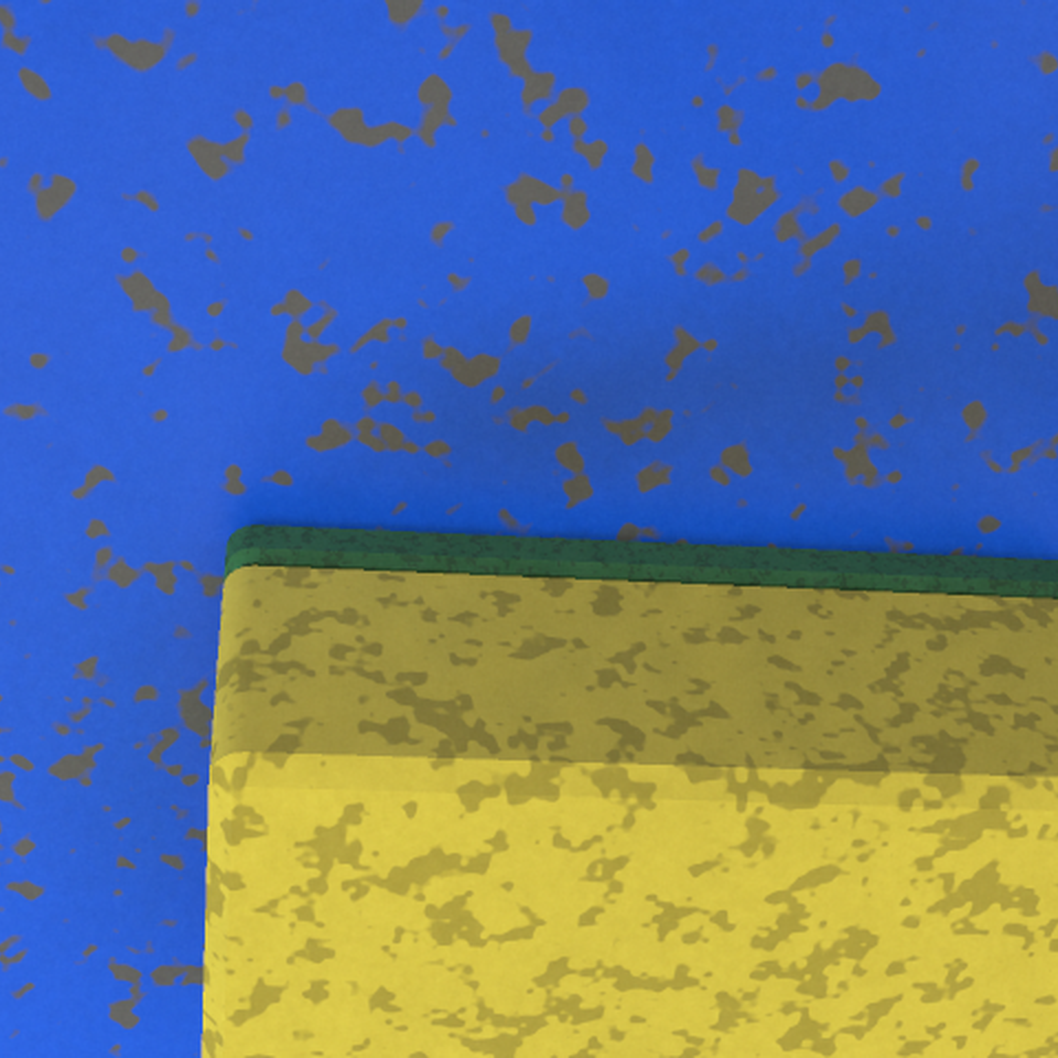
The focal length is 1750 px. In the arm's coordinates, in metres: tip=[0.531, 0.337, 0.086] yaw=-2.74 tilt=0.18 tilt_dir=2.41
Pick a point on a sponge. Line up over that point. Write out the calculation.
Sponge: pixel (677, 803)
Going straight down, the gripper lands at: (419, 354)
Error right in the image ≈ 0.019 m
Error up in the image ≈ -0.024 m
Image right, in the arm's axes = (cos(yaw), sin(yaw)) = (cos(-2.74), sin(-2.74)) = (-0.920, -0.391)
Image up, in the arm's axes = (-sin(yaw), cos(yaw)) = (0.391, -0.920)
Move = error right × image right + error up × image up = 0.019 × (-0.920, -0.391) + (-0.024) × (0.391, -0.920) = (-0.027, 0.015) m
Goal = tip + move = (0.531, 0.337) + (-0.027, 0.015) = (0.504, 0.352) m
Distance to move = √((-0.027)² + 0.015²) = 0.031 m
Lined up already (within 0.02 m)? 0.031 ≥ 0.02, so no
